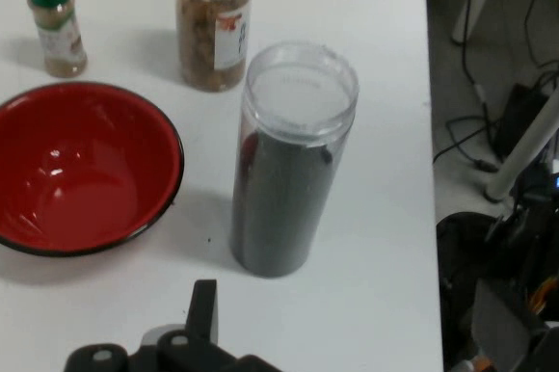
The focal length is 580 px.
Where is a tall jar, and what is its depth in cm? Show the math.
Location: (290, 164)
Edges: (237, 151), (336, 168)
Size in pixels = √((336 - 237)² + (168 - 151)²) = 100 px
Actual size ≈ 5.9 cm
Depth = focal length × actual size / size in pixels = 580 × 5.9 / 100 = 34.2 cm
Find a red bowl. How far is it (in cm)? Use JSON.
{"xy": [68, 168], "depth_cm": 47.7}
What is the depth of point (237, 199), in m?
0.389
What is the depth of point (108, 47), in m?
0.562
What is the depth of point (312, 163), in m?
0.325
